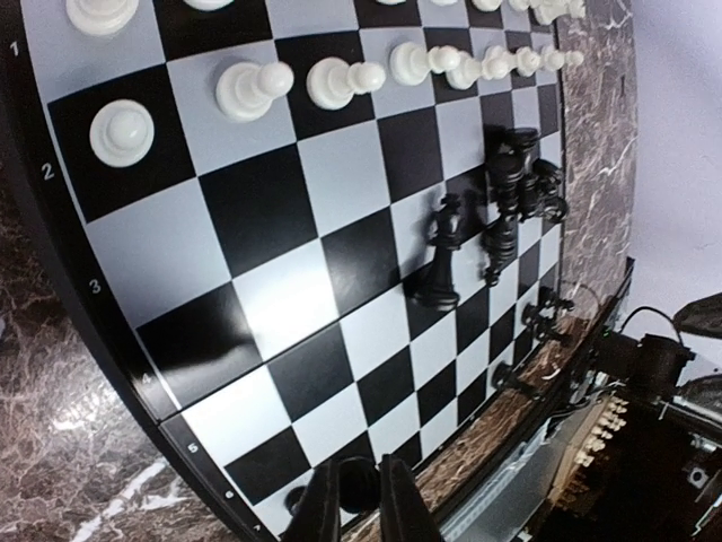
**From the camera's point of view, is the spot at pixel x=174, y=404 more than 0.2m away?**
nope

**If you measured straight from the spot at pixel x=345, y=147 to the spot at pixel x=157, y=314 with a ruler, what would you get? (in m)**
They're about 0.076m apart.

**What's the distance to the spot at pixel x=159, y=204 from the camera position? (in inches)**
It's 3.6in away.

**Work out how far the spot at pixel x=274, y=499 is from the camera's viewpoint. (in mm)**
Roughly 146mm from the viewpoint.

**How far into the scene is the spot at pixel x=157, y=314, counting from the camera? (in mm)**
That's 98mm.

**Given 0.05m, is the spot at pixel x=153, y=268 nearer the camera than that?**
nope

